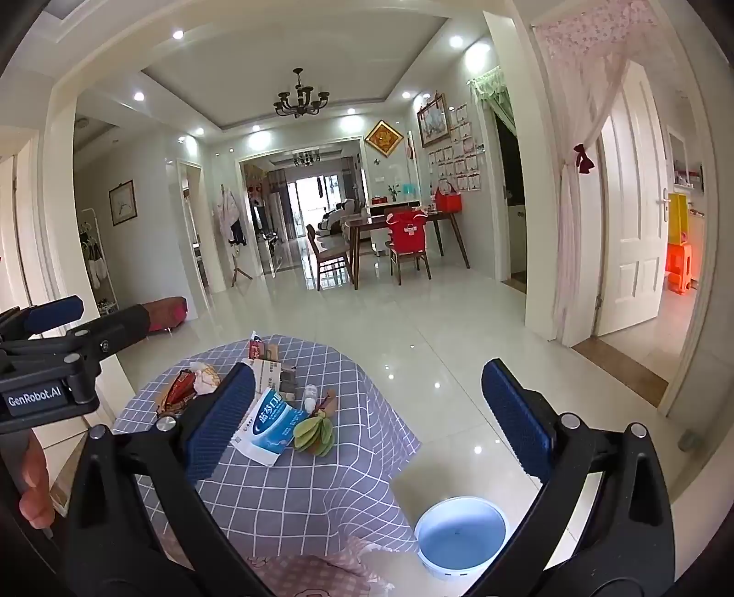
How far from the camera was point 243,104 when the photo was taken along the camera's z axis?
2.988m

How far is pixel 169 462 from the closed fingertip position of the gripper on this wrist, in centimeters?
9.7

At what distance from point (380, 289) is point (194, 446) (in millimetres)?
3098

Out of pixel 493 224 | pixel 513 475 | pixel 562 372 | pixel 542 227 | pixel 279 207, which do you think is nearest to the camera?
pixel 513 475

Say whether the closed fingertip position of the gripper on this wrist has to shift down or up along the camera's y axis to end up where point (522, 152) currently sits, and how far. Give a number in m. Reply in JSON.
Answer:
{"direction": "up", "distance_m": 0.863}

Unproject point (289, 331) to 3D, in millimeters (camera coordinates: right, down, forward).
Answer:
(-705, 425, 2405)

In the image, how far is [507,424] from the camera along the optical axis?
85 millimetres

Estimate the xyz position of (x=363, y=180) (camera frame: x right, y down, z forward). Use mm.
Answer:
(-107, -1731, 4558)

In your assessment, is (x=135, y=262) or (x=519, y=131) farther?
(x=135, y=262)

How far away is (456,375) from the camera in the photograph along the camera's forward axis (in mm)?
1504

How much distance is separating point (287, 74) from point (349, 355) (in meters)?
3.053

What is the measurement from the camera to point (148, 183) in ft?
8.055

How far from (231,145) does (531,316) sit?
15.832ft

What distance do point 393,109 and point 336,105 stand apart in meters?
1.010

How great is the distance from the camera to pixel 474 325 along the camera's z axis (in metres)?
2.020

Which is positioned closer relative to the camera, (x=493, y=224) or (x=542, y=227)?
(x=542, y=227)

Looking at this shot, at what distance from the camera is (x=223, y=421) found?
0.078 metres

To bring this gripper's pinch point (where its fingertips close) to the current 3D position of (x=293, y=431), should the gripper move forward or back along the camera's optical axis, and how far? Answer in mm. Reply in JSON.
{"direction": "forward", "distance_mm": 217}

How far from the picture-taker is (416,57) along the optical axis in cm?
249.7

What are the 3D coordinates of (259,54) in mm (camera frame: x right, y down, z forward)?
(-1062, -2195, 1901)

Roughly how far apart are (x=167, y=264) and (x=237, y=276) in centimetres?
172.8

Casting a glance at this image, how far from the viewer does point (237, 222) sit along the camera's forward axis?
4.189 m

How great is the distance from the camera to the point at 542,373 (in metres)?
1.322

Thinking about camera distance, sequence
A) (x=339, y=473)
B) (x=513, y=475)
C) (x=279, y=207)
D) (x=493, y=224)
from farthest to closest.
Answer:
(x=279, y=207)
(x=493, y=224)
(x=513, y=475)
(x=339, y=473)

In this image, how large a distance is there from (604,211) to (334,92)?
366.7 cm

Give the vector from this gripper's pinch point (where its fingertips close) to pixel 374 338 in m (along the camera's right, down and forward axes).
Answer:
(0.030, 0.373, 1.954)
